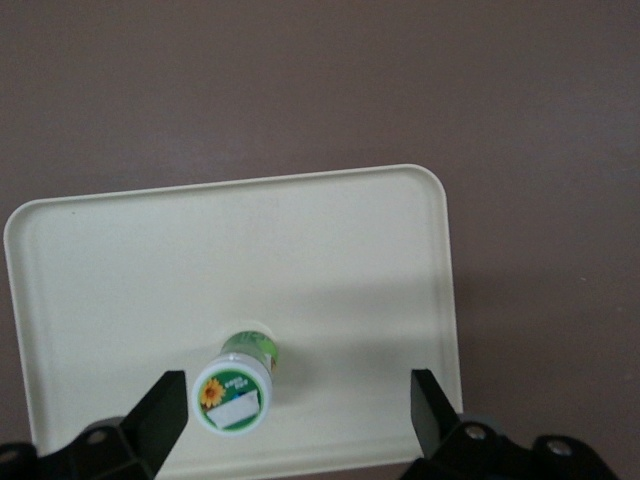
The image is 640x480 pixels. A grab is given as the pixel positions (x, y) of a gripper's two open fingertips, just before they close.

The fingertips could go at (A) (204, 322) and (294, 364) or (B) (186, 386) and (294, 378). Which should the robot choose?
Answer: B

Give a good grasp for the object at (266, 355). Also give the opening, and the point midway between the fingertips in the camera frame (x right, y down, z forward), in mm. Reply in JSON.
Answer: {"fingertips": [[193, 361], [284, 399]], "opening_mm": 76, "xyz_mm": [-66, 108, 298]}

